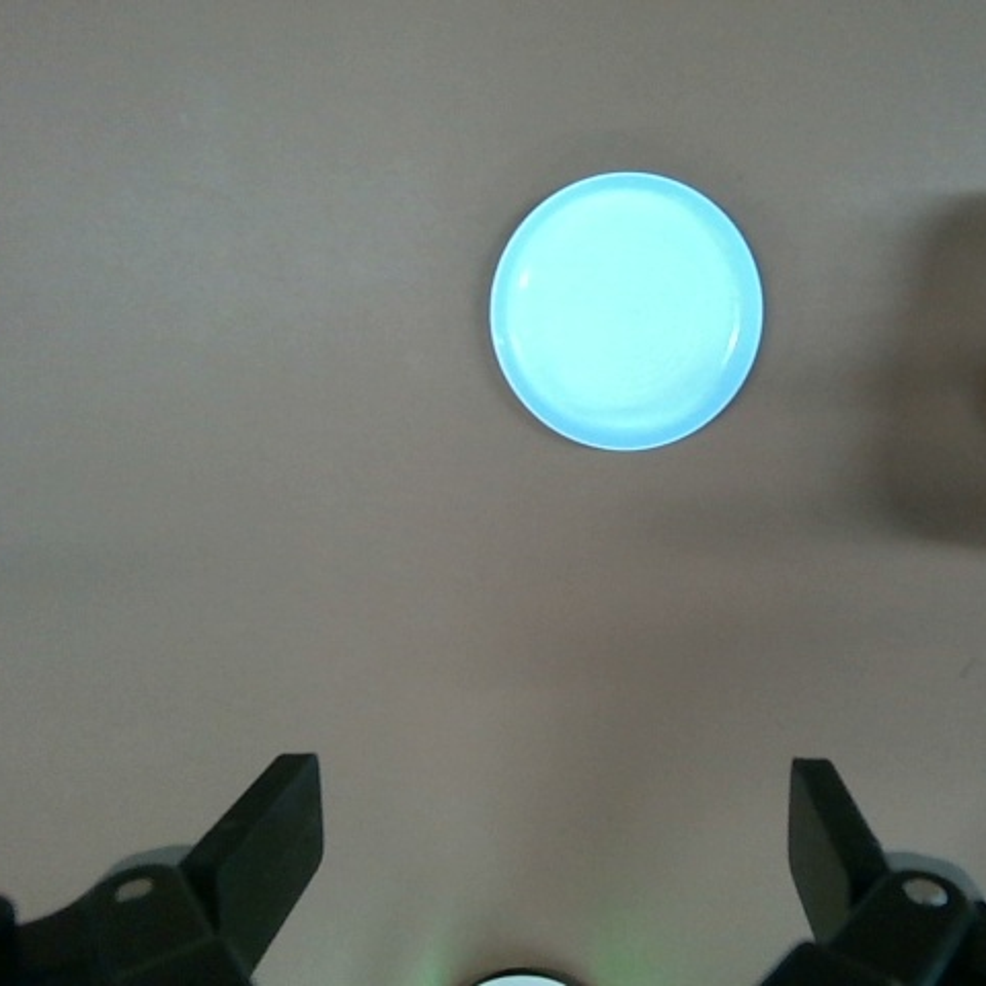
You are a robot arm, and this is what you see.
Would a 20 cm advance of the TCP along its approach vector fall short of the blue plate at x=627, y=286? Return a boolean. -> true
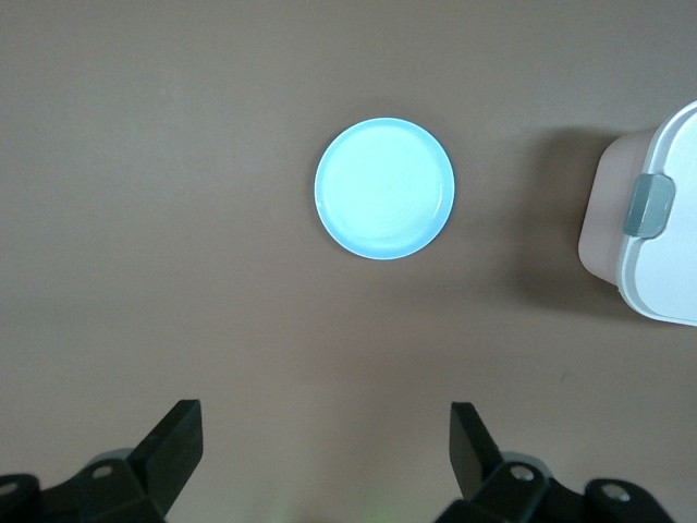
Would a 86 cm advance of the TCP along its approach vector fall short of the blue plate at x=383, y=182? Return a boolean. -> false
